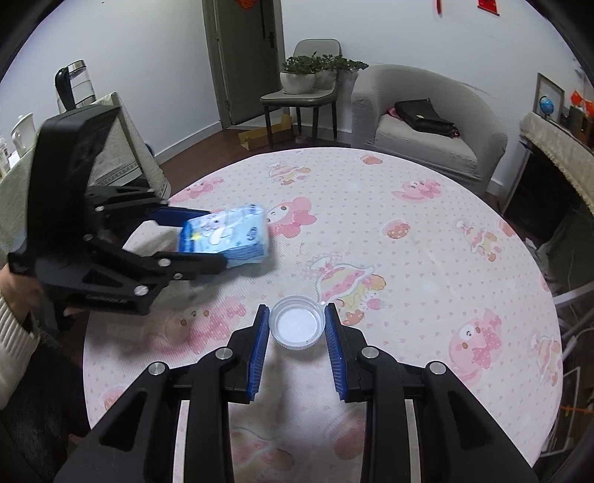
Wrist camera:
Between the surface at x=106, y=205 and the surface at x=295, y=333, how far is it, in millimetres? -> 174mm.
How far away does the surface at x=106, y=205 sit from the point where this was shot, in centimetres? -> 13.5cm.
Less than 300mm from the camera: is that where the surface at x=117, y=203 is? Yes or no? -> Yes.
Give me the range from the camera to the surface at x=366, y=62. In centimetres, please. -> 104.0cm.
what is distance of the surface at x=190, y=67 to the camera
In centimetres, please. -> 142.5cm.
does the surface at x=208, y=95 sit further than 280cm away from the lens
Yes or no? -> No.
